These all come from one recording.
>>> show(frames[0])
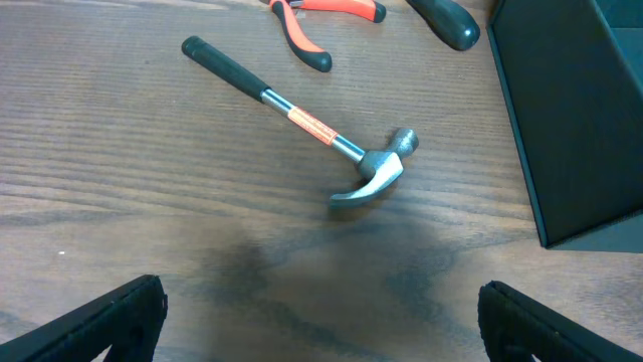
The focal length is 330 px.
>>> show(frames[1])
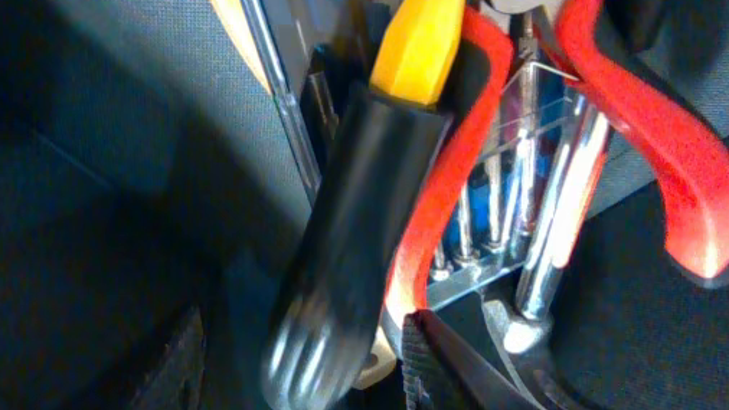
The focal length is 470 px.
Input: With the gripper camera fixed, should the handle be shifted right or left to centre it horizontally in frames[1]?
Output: left
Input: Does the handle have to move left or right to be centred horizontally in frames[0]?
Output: right
